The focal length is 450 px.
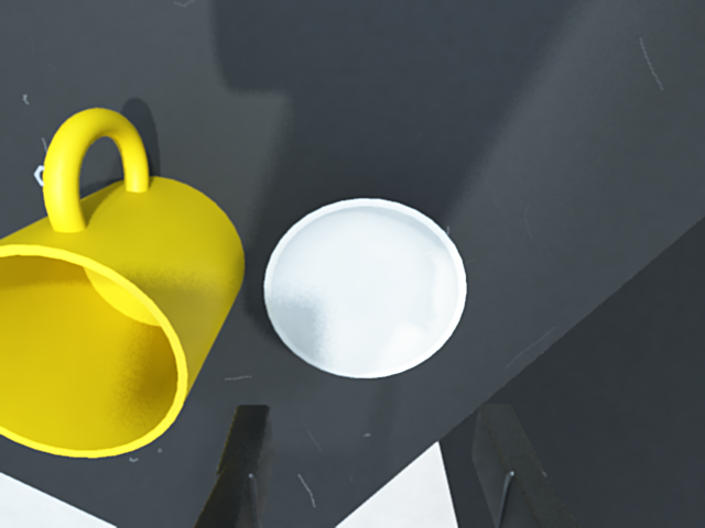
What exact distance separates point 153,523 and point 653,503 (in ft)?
1.51

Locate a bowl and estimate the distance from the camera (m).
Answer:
[365, 288], 0.245 m

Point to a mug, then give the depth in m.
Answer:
[90, 327], 0.229 m

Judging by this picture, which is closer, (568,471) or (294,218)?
(294,218)

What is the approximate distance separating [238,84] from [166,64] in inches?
1.28

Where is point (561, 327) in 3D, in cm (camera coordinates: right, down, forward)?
(12.0, 3.7, 26.0)

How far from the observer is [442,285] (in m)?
0.23

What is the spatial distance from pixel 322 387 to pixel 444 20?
0.21 m

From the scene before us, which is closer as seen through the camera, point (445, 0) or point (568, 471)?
point (445, 0)

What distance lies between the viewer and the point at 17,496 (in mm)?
1242

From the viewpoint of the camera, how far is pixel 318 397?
280 mm

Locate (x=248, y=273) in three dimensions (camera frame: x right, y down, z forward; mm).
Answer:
(-57, 5, 246)

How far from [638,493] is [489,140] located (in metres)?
0.45

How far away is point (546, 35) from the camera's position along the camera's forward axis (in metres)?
0.20

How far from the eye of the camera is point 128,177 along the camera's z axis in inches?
7.77

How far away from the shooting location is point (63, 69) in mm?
204

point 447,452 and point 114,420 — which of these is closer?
point 114,420

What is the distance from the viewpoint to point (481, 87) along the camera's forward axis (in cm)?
20.8

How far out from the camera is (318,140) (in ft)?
0.71
